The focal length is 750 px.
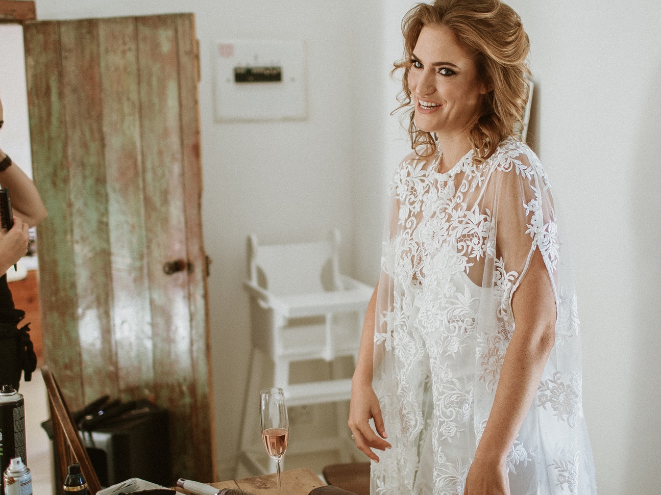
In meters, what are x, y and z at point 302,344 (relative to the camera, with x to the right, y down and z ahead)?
(-0.12, 0.43, 3.35)

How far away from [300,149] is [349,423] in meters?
2.31

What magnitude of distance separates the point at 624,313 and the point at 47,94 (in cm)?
248

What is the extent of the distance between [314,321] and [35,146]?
146cm

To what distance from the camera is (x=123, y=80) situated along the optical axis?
3.15 meters

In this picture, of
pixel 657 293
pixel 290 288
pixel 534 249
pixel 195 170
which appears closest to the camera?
pixel 534 249

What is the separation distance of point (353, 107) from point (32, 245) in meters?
3.41

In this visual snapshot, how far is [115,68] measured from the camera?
3153mm

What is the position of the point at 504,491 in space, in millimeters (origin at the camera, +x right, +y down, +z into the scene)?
(314, 440, 1331)

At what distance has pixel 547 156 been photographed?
84.7 inches

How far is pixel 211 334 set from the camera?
3.71 meters

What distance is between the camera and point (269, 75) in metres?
3.65

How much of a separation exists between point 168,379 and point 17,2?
174 cm

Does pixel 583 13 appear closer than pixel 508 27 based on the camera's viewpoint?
No

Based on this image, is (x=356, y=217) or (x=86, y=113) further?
(x=356, y=217)

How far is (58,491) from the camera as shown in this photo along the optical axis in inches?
121

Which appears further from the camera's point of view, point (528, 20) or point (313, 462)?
point (313, 462)

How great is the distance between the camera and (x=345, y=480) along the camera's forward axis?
2.54m

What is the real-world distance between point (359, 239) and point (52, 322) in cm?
150

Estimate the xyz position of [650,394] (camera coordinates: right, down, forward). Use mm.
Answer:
(762, 351, 1749)

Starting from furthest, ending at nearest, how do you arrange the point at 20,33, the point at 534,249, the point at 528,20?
the point at 20,33 > the point at 528,20 > the point at 534,249

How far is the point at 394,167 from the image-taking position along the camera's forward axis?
320 cm

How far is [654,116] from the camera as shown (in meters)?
1.68
